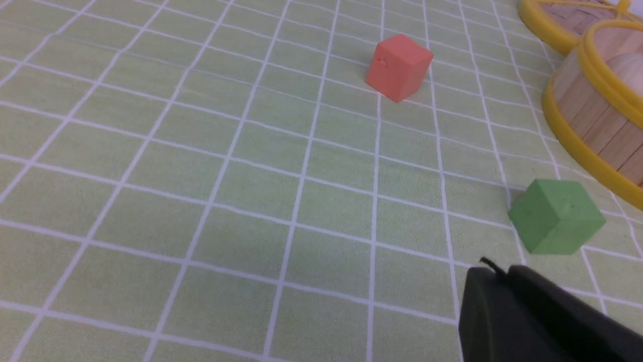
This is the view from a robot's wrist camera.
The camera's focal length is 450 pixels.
how wide the green cube at (557, 215) is?
I'd estimate 5.2cm.
